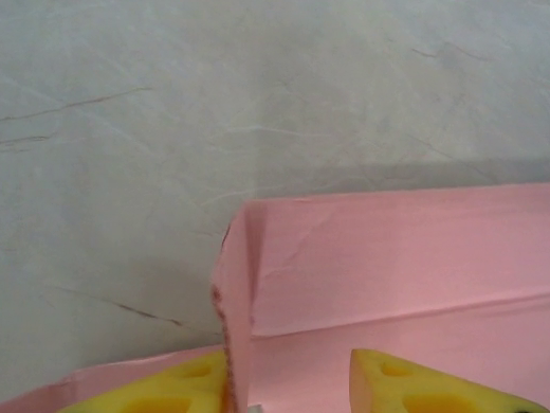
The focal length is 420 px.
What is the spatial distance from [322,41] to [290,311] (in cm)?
8.4

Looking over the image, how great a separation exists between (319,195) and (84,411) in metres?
0.08

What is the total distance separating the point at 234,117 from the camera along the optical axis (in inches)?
4.82

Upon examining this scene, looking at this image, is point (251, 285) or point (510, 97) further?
point (510, 97)

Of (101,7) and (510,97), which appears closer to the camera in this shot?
(101,7)

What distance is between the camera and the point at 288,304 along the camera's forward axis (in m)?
0.12

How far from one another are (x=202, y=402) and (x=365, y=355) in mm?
35

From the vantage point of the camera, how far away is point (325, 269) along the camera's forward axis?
12.1cm

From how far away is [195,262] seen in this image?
0.12m

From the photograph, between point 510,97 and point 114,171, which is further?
point 510,97

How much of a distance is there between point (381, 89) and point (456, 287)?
68 mm

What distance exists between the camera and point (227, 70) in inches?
4.86

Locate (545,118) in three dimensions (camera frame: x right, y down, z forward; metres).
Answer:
(0.099, -0.032, 0.147)

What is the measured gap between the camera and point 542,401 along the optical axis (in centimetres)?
13.3

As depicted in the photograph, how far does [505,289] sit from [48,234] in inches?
5.44

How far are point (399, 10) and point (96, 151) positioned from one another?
10.6cm

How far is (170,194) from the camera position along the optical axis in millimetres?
116

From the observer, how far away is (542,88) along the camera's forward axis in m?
0.15

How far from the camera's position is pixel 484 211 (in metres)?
0.13

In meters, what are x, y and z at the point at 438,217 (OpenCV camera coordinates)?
(0.052, 0.004, 0.130)

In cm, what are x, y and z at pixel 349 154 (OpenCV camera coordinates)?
(2.3, -1.6, 12.9)
